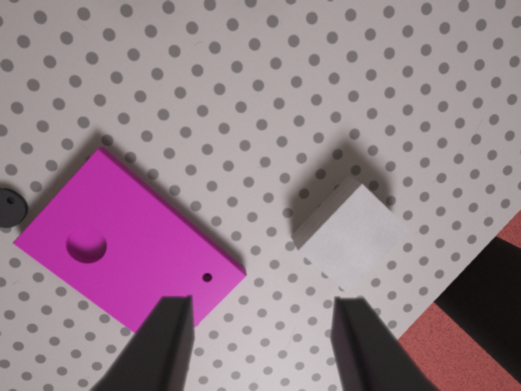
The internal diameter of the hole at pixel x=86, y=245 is 2.1 centimeters.
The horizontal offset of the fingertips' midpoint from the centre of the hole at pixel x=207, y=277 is 4.1 centimeters.
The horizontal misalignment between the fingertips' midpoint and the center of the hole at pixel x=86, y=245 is 8.4 centimeters.
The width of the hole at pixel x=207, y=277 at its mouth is 0.6 centimeters.
